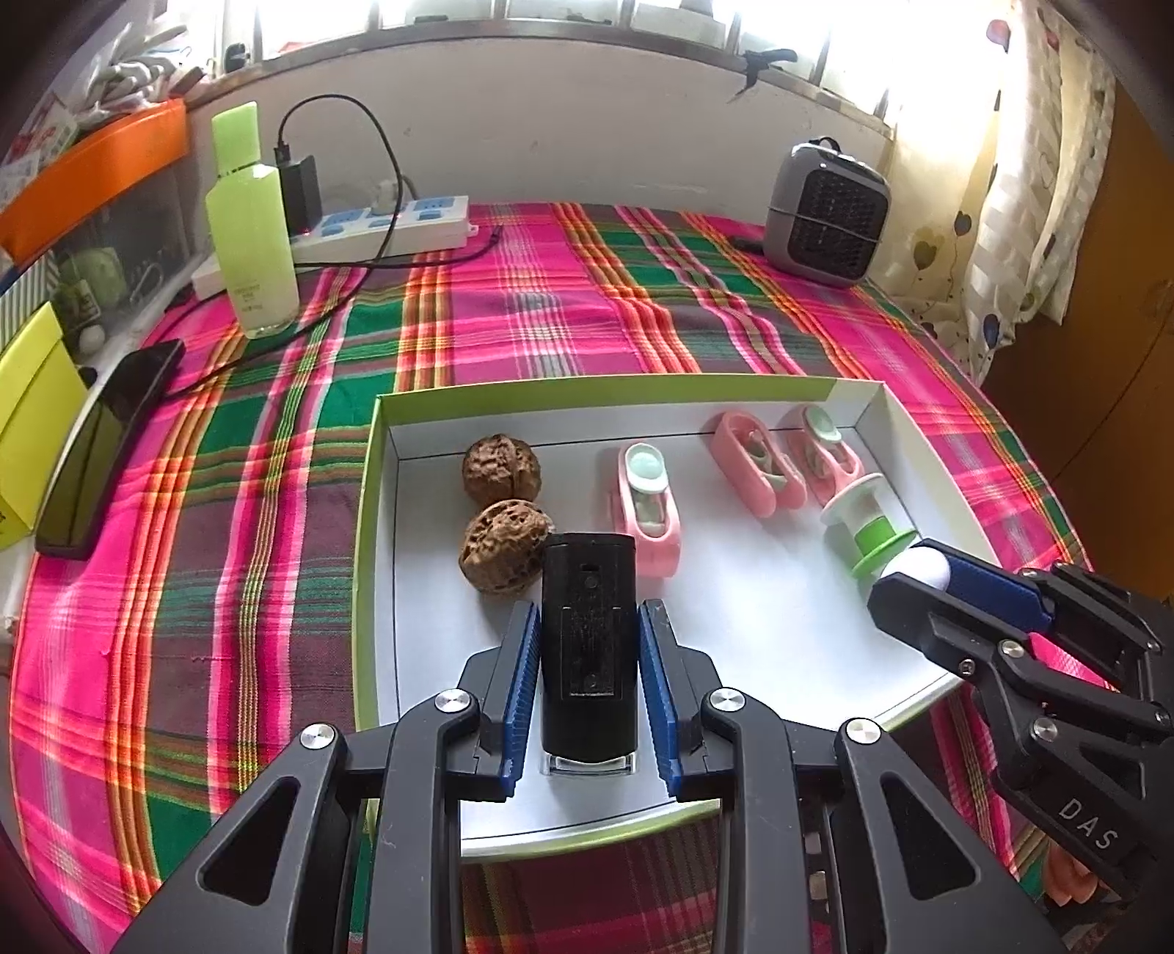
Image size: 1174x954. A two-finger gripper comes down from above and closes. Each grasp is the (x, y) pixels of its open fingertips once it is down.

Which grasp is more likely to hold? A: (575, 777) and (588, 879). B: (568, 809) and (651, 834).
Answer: A

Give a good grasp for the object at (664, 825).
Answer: [[571, 784], [591, 871]]

